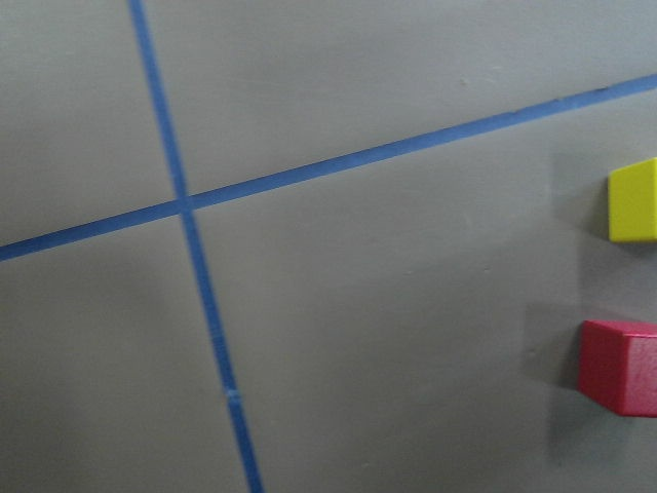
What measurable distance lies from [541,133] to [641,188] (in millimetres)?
71

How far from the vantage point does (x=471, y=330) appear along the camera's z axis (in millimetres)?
327

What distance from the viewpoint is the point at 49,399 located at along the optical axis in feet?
1.068

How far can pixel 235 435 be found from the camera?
1.070 feet

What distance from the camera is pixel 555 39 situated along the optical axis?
1.074 feet

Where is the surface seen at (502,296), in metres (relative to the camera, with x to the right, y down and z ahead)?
(0.119, 0.032, 0.326)

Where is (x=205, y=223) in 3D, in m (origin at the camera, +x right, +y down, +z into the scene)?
(-0.084, -0.018, 0.327)

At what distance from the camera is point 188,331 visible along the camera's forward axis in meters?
0.326

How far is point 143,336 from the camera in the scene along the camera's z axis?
1.070ft

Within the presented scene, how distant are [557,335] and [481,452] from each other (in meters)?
0.096

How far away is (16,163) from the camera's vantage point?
0.326 metres

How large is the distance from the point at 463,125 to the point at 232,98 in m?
0.159

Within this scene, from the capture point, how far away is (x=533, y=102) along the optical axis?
32.7cm

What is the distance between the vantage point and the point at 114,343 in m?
0.326

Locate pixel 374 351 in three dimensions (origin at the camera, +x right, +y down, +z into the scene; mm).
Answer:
(31, 70, 327)

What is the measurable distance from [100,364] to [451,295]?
9.62 inches

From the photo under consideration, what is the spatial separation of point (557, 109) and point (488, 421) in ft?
0.719

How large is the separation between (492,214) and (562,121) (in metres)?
0.079
